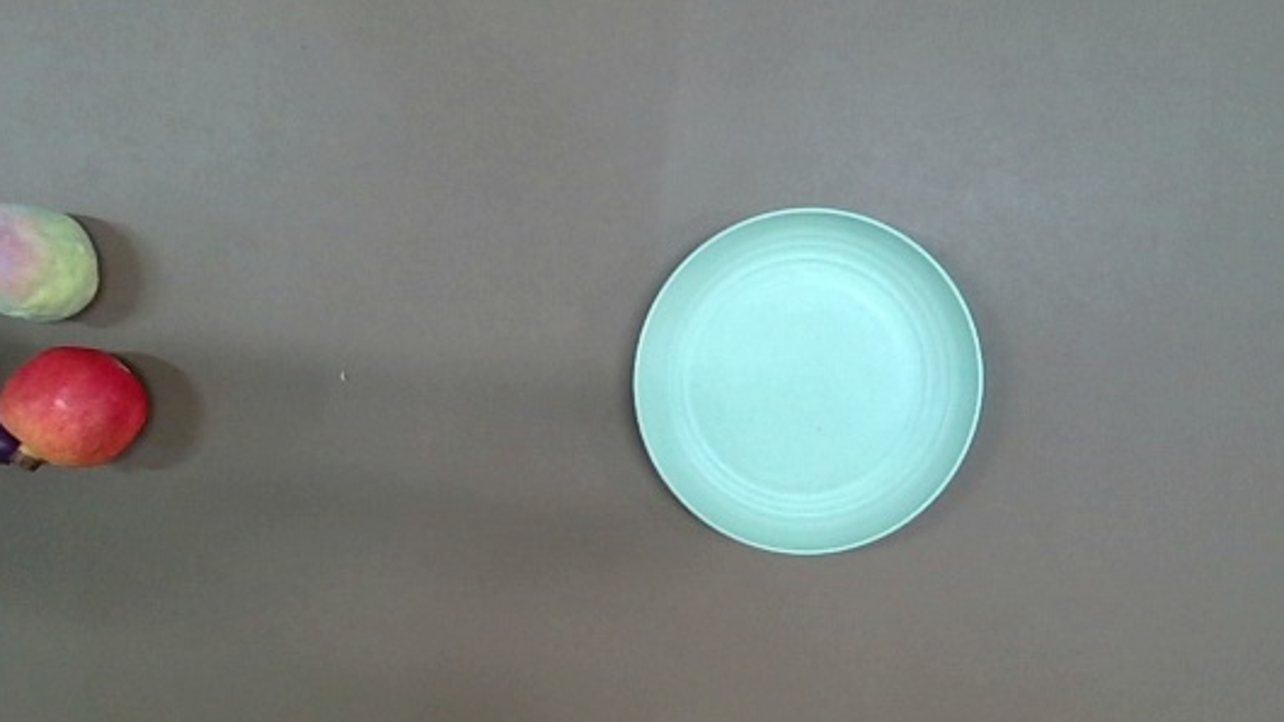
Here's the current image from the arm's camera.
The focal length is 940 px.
Between the red fruit at column 73, row 405 and the green plate at column 807, row 376, which one has the shorter length in reality? the red fruit
Given the location of the red fruit at column 73, row 405, what camera-frame translation (left/right, up/down, forward/back) would bring the green plate at column 807, row 376 to it? left: 18.3 in, then down: 0.8 in, then back: 1.4 in
